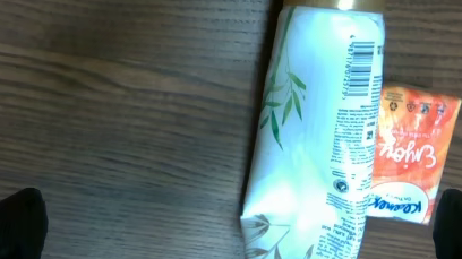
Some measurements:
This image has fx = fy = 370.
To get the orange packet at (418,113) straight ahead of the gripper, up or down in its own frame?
down
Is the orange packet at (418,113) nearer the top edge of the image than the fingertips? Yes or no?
yes
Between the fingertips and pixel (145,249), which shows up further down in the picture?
pixel (145,249)
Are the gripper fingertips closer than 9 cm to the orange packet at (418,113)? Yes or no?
no
